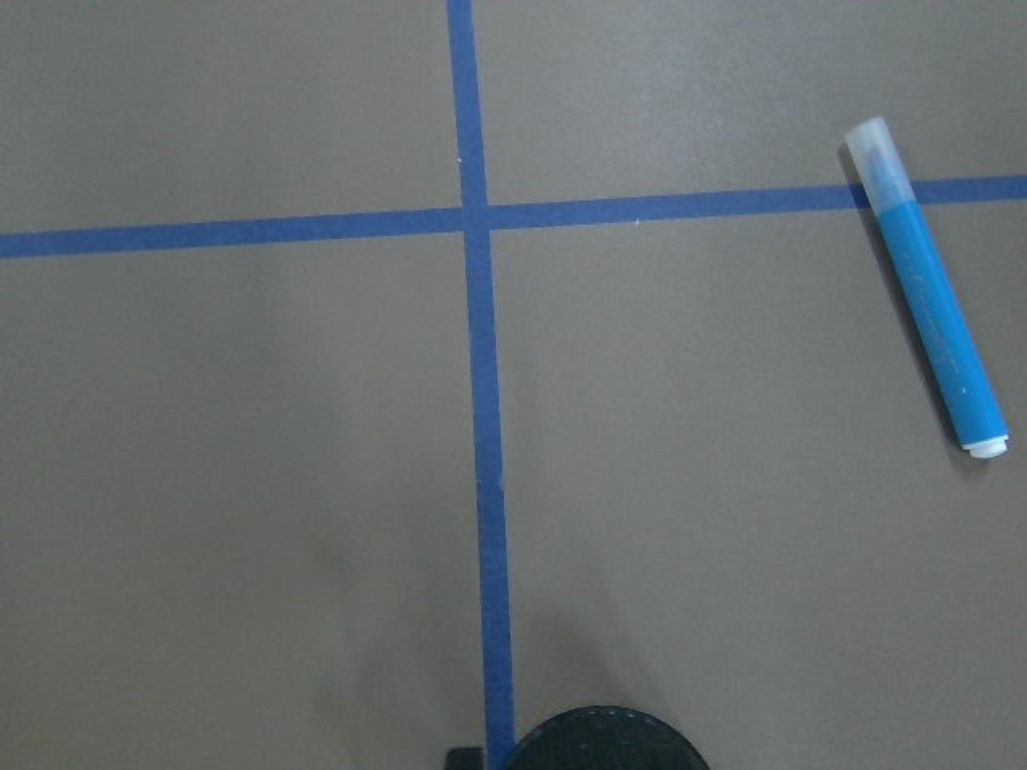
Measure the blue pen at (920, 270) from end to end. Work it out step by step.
Actual size: about 13.3 cm
Edges: (865, 123), (991, 456)
Apparent size = sqrt((991 - 865)^2 + (456 - 123)^2) = 356 px
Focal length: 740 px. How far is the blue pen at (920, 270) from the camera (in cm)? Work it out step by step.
Distance from the camera = focal length * actual size / apparent size = 740 * 13.3 / 356 = 27.6 cm
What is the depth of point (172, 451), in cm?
27.5
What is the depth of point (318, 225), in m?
0.292
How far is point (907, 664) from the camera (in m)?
0.261
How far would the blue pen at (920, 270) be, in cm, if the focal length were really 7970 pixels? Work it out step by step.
Distance from the camera = focal length * actual size / apparent size = 7970 * 13.3 / 356 = 297.8 cm
